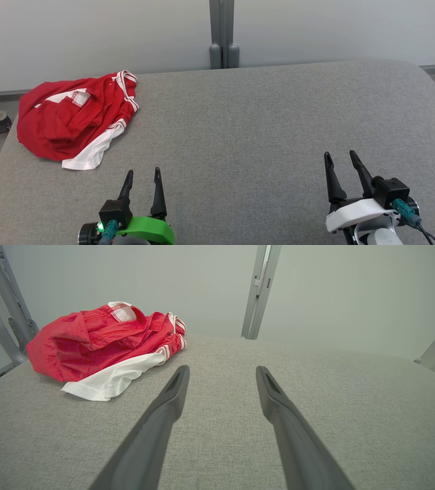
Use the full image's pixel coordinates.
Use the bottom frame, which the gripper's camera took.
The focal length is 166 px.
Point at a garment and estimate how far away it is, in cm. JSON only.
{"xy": [101, 343], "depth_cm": 24.1}
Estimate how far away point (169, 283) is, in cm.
65.9
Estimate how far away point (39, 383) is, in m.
0.25
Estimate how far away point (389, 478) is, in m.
0.18
